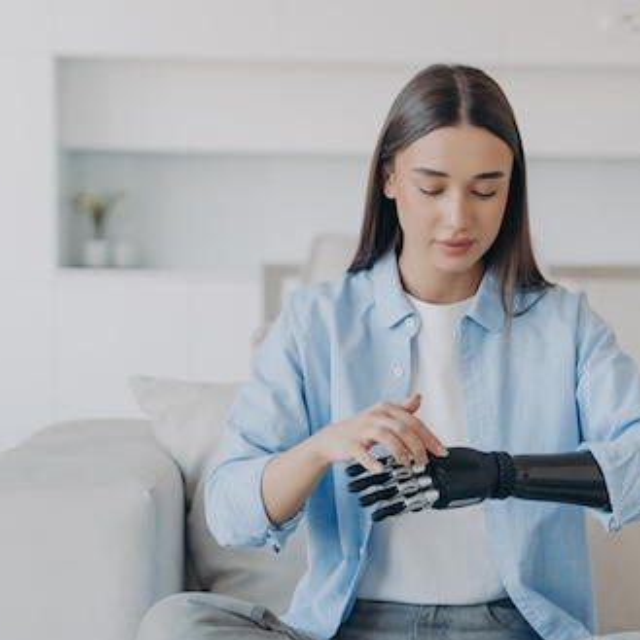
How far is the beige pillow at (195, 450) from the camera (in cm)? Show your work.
Edges: (208, 382), (276, 614)
Real size: about 35.0 cm
Size in pixels = sqrt((276 - 208)^2 + (614 - 382)^2) = 242 px
Focal length: about 1740 px
Distance from the camera = focal length * real size / size in pixels = 1740 * 35.0 / 242 = 251.7 cm
